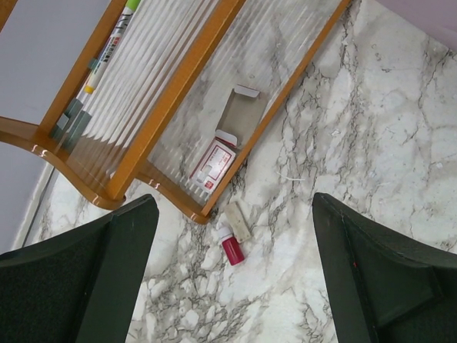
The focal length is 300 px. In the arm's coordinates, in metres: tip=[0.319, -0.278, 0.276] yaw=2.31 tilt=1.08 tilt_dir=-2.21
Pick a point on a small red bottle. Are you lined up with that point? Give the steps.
Small red bottle: at (229, 242)
Going straight down, the gripper lands at: (310, 207)
Offset right in the picture ≈ -0.104 m
Offset up in the picture ≈ -0.044 m
Picture right, in the arm's axes = (cos(yaw), sin(yaw)) = (cos(2.31), sin(2.31)) = (-0.674, 0.739)
Picture up, in the arm's axes = (-sin(yaw), cos(yaw)) = (-0.739, -0.674)
Move = offset right · picture right + offset up · picture up = -0.104 · (-0.674, 0.739) + (-0.044) · (-0.739, -0.674) = (0.103, -0.047) m
Goal = tip + move = (0.319, -0.278) + (0.103, -0.047) = (0.422, -0.325) m
Distance to move = √(0.103² + (-0.047)²) = 0.113 m
Lined up (within 0.02 m)? 0.113 ≥ 0.02, so no
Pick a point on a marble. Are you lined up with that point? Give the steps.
Marble: at (383, 125)
Going straight down, the gripper lands at: (310, 207)
Offset right in the picture ≈ 0.095 m
Offset up in the picture ≈ 0.098 m
Picture right, in the arm's axes = (cos(yaw), sin(yaw)) = (cos(2.31), sin(2.31)) = (-0.674, 0.739)
Picture up, in the arm's axes = (-sin(yaw), cos(yaw)) = (-0.739, -0.674)
Move = offset right · picture right + offset up · picture up = 0.095 · (-0.674, 0.739) + 0.098 · (-0.739, -0.674) = (-0.136, 0.004) m
Goal = tip + move = (0.319, -0.278) + (-0.136, 0.004) = (0.183, -0.274) m
Distance to move = √((-0.136)² + 0.004²) = 0.136 m
Lined up (within 0.02 m)? 0.136 ≥ 0.02, so no
